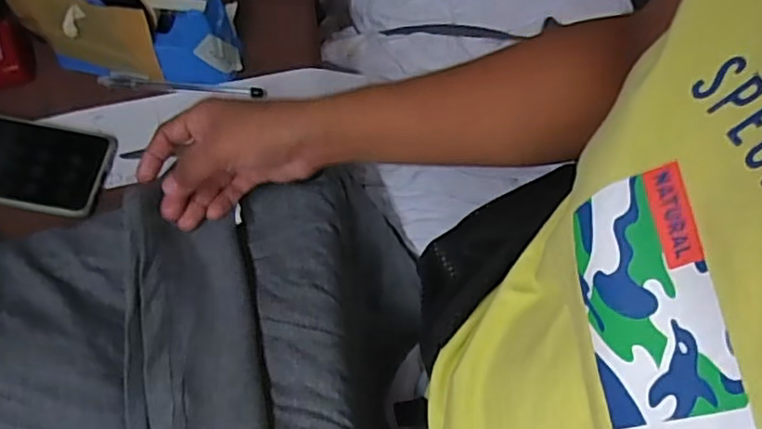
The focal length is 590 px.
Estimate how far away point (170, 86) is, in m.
0.519
